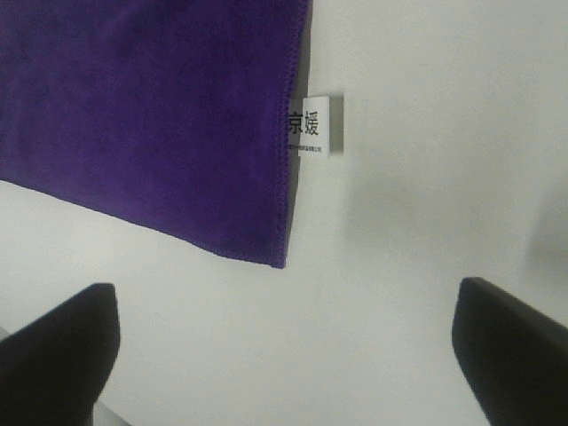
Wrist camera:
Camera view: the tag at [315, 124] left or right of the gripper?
My answer: right.
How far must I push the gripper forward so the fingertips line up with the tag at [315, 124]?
About 0.067 meters, forward only.
